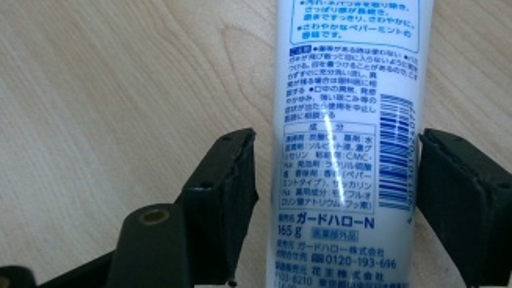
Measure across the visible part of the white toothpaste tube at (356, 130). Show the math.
True span ~ 4.0 cm
Endpoints: (275, 129), (419, 132)
Span in pixels = sqrt((419 - 275)**2 + (132 - 129)**2) = 144 px
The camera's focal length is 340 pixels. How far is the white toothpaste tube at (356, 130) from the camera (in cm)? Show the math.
Distance = focal length * true span / span in pixels = 340 * 4.0 / 144 = 9.4 cm
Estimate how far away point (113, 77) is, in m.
0.131
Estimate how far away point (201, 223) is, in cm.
6.8
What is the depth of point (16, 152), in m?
0.129
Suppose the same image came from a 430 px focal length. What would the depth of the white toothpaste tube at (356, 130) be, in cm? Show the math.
Distance = focal length * true span / span in pixels = 430 * 4.0 / 144 = 11.9 cm
